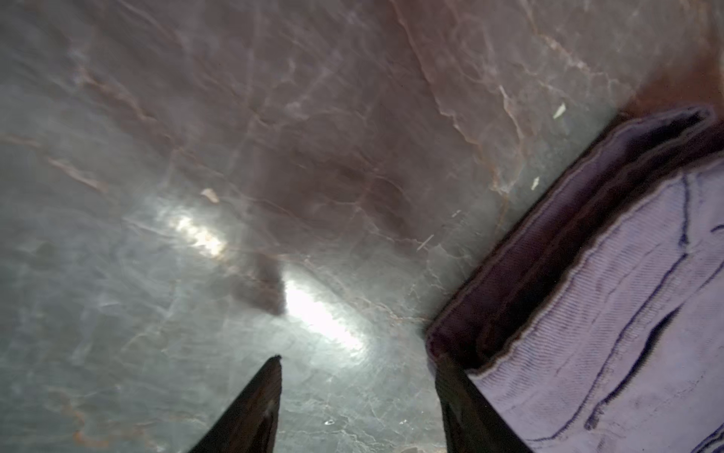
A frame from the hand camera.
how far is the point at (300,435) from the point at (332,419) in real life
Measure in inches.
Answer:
0.7 in
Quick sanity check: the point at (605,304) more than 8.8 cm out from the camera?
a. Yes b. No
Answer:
a
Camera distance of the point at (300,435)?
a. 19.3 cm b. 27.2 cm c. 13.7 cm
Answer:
c
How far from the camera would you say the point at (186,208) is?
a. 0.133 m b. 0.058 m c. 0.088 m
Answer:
c
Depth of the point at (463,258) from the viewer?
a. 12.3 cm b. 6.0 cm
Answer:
a
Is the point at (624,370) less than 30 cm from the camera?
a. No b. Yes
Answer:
b
